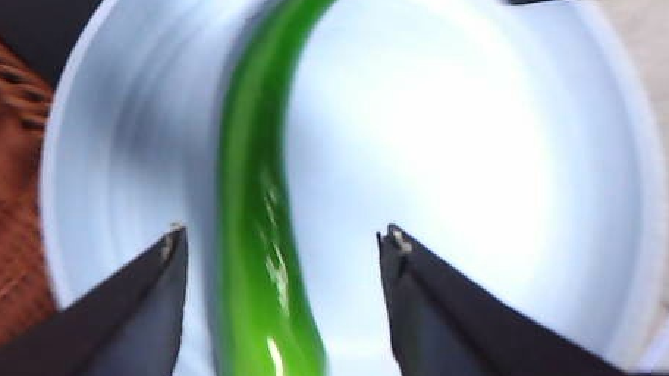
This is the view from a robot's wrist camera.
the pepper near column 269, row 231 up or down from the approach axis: down
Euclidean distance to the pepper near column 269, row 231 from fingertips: 8.1 cm
